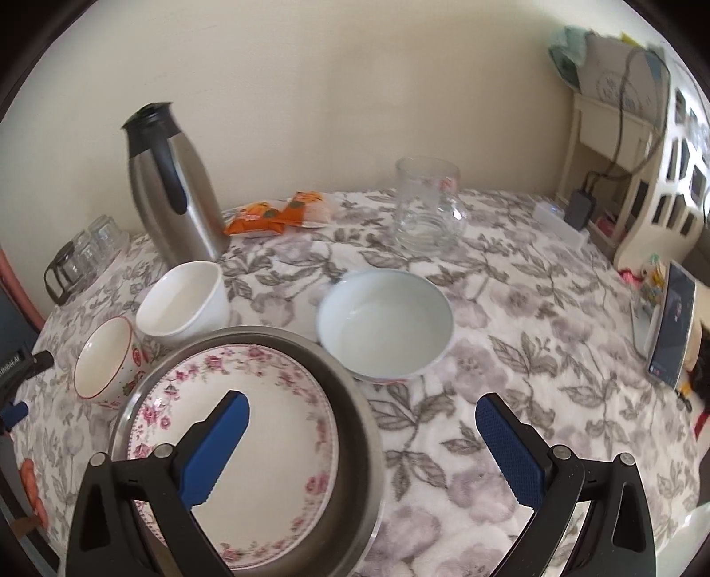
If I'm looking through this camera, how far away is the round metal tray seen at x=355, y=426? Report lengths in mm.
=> 161 mm
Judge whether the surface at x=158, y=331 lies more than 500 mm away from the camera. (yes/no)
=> no
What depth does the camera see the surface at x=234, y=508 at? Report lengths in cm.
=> 14.7 cm
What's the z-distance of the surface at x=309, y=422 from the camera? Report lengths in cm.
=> 18.2 cm
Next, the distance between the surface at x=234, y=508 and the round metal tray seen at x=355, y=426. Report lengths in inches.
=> 4.6 in
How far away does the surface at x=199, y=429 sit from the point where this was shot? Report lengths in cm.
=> 7.4 cm
